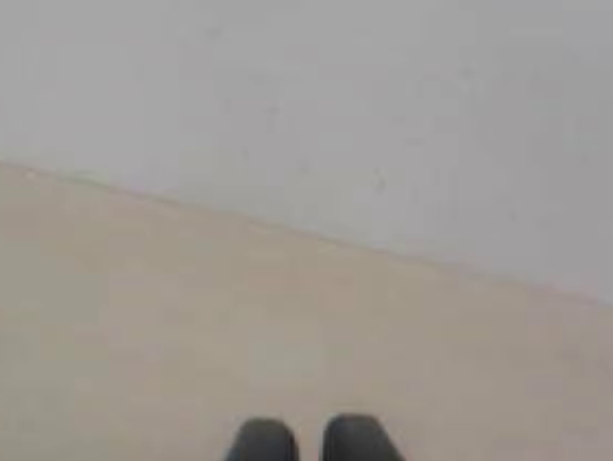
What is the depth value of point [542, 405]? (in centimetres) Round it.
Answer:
60 centimetres
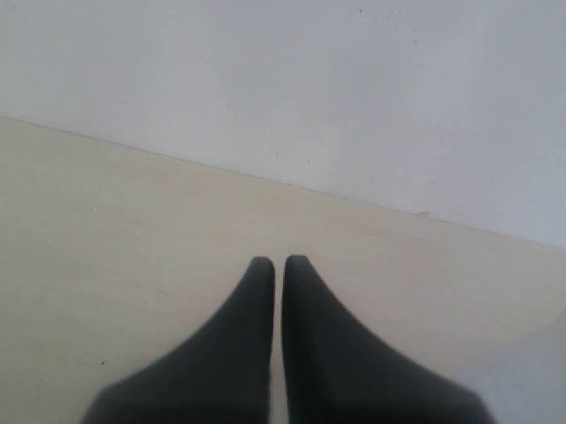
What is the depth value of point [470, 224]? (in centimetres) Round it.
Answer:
76 centimetres
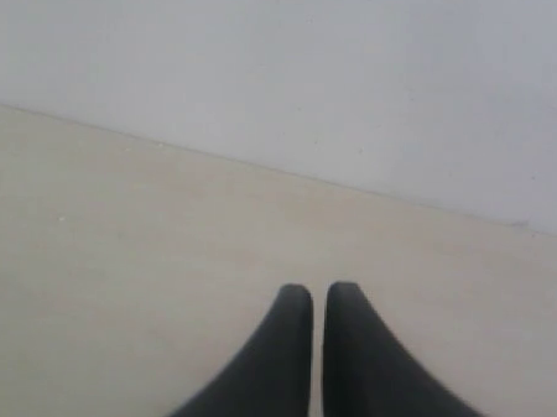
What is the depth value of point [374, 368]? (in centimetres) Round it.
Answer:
8 centimetres
